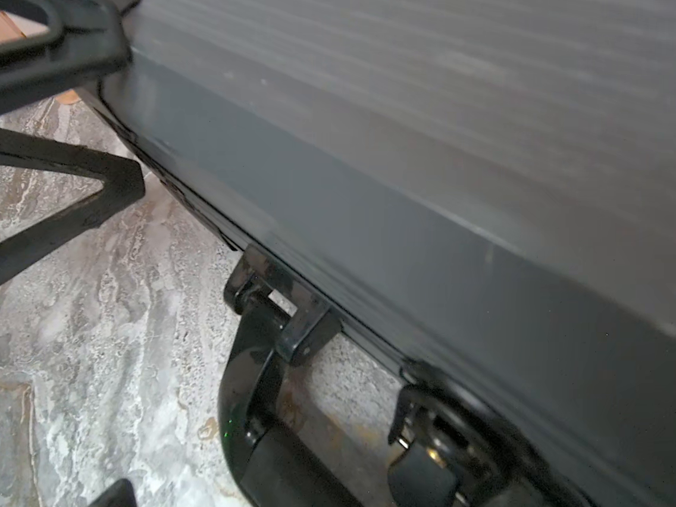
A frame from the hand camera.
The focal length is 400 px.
Question: Note to self: check how much farther the spot at pixel (229,375) is from the camera than the spot at pixel (447,1). [inches] Roughly is fine. Format: JSON
Answer: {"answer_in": 2}

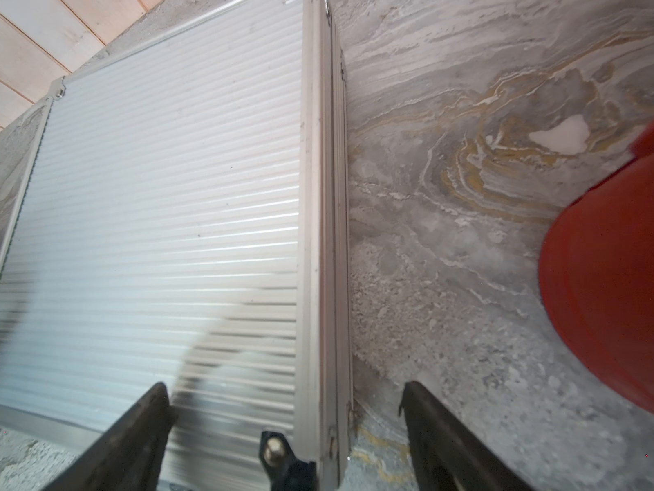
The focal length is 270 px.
Question: Note to self: check how much farther the spot at pixel (494,116) is from the camera than the spot at pixel (188,264). [inches] Roughly is fine. Format: JSON
Answer: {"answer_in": 2}

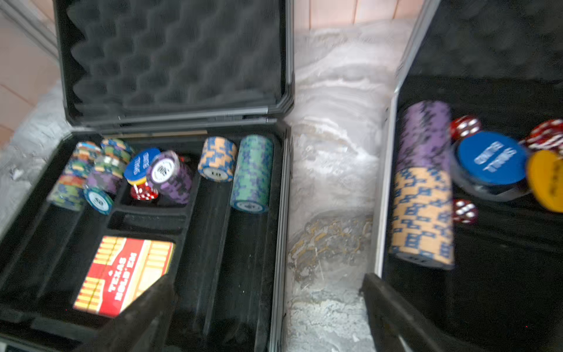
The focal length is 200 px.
Question: Note to self: check how much farther the spot at pixel (324,43) is from the camera than the spot at pixel (224,273). [inches] Roughly is fine. Format: JSON
Answer: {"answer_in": 6}

